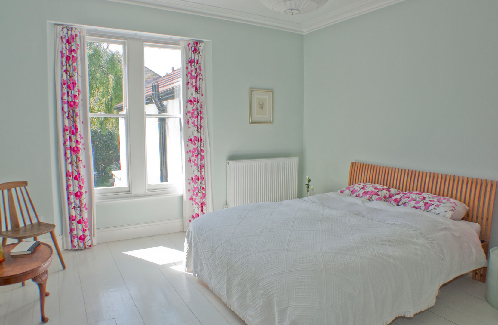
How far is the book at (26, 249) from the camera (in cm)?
305.1
